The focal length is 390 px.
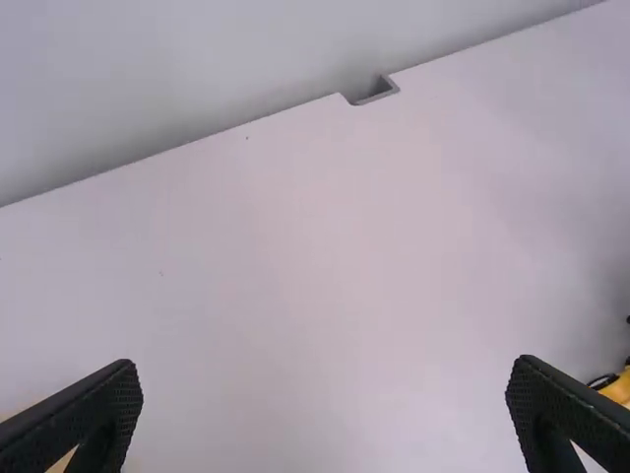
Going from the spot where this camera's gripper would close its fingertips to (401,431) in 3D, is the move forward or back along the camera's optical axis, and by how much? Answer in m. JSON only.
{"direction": "forward", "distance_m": 0.170}

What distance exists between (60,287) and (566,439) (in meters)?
0.349

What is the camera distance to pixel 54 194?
35.4 cm

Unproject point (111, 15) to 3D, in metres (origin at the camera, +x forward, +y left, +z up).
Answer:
(0.295, 0.164, 0.175)

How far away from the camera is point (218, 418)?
26.4cm

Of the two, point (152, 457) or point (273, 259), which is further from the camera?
point (273, 259)

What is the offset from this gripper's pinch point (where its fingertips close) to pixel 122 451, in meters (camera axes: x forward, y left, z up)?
(-0.008, 0.046, -0.014)

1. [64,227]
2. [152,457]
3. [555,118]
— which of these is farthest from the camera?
[555,118]

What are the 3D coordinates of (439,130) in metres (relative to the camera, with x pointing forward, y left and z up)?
(0.418, -0.126, 0.119)

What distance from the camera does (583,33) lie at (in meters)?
0.527

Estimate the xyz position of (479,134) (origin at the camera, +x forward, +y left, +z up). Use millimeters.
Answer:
(417, -170, 115)

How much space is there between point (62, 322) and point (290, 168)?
0.234 metres

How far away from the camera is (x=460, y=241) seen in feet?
1.133

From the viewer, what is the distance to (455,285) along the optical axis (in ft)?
1.061

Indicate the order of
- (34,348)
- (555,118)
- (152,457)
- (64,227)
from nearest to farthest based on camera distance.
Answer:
1. (152,457)
2. (34,348)
3. (64,227)
4. (555,118)

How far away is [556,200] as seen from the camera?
37.4 cm

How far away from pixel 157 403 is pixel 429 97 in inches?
16.16

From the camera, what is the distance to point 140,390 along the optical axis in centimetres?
9.7

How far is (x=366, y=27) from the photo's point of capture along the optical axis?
1.367 ft

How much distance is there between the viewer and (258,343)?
0.292 meters

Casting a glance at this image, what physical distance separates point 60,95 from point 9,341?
0.202 metres

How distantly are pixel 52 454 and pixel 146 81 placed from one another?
0.353m

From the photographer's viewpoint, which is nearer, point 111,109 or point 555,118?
point 111,109

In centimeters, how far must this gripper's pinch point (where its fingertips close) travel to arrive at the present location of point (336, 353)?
20.3

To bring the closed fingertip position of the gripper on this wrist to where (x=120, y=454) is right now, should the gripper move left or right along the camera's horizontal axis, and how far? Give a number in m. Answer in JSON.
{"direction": "left", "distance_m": 0.046}

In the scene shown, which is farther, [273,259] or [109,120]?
[109,120]

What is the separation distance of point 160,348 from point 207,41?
0.879 feet
